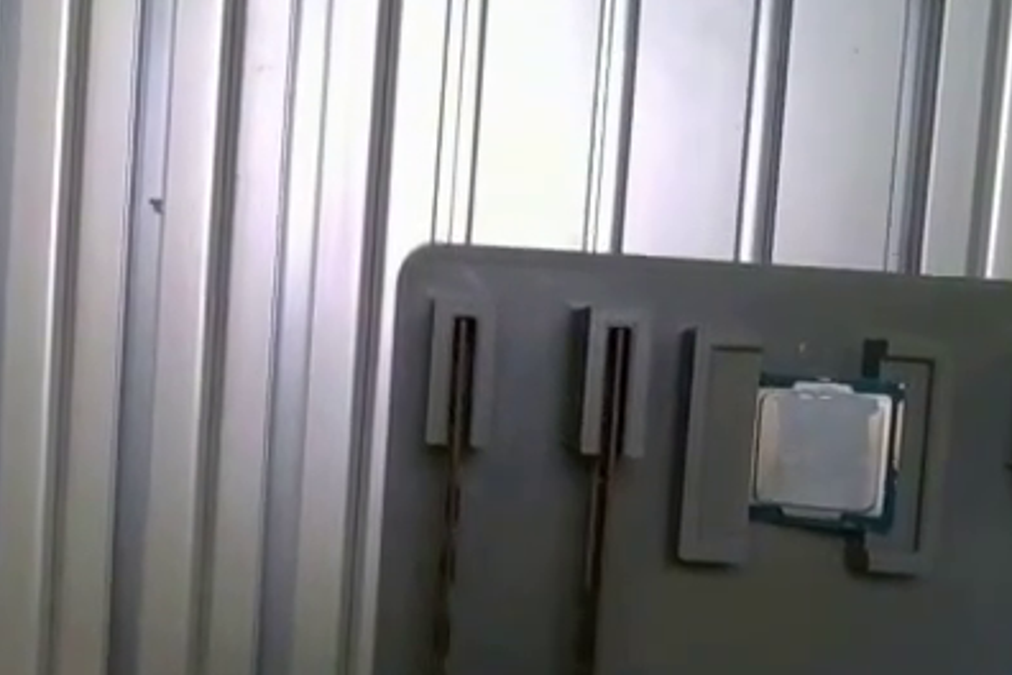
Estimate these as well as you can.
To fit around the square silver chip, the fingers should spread 3.2 cm.
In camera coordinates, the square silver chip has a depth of 24.4 cm.
